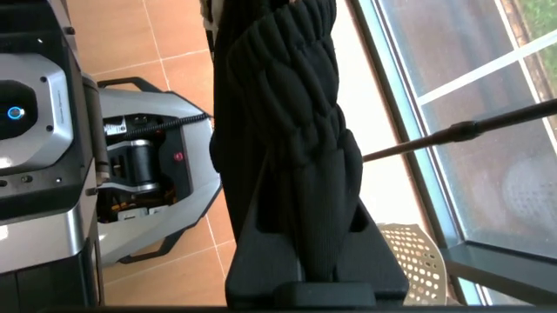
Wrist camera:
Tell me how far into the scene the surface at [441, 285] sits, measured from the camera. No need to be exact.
39 inches
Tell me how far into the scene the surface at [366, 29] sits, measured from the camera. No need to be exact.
54 inches
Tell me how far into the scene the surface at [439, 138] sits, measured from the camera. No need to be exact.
19 inches
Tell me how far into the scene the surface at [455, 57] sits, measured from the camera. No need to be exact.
43 inches
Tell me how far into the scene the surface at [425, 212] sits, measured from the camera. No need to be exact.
53 inches
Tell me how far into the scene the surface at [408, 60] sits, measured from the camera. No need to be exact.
52 inches
